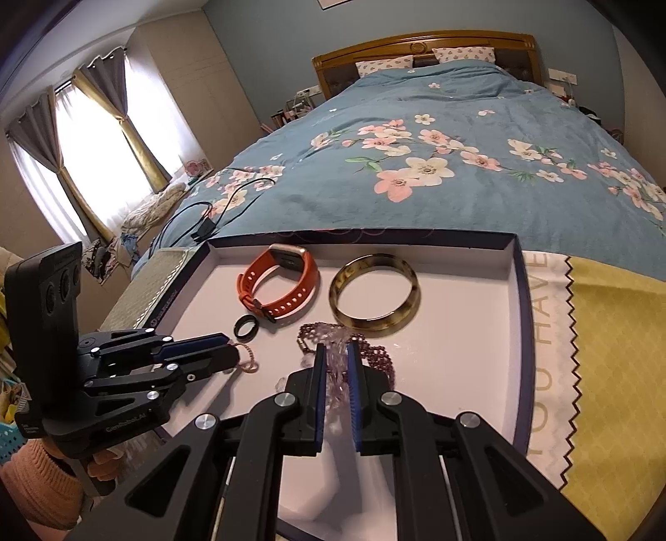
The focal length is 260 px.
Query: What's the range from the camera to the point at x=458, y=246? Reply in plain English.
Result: The point at x=458, y=246 sits 6.1 inches from the camera.
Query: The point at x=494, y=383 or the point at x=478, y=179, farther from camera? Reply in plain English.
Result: Of the pair the point at x=494, y=383 and the point at x=478, y=179, the one farther out is the point at x=478, y=179.
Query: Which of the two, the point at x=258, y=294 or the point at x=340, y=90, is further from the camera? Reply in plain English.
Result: For the point at x=258, y=294 versus the point at x=340, y=90, the deeper object is the point at x=340, y=90.
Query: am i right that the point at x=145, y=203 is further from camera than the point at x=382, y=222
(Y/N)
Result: Y
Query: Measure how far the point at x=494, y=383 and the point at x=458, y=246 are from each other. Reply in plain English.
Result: The real-world distance between the point at x=494, y=383 and the point at x=458, y=246 is approximately 3.5 inches.
